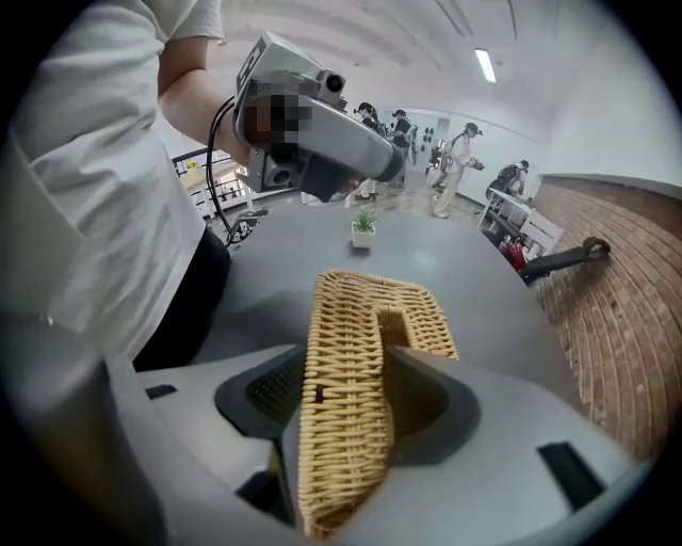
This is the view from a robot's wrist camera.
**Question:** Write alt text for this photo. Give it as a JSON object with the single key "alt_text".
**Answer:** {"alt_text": "Fisheye view from a gripper holding a woven wicker item over a grey table, with a small potted plant, a person in a white shirt holding another device, and several people in the background."}

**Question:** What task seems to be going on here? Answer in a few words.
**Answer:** Picking up or moving a woven basket

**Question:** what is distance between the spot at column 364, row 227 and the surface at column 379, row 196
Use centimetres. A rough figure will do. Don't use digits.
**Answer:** Two hundred eighty-seven centimetres

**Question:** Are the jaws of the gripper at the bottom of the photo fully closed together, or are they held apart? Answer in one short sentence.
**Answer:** They are held apart, with an object between them.

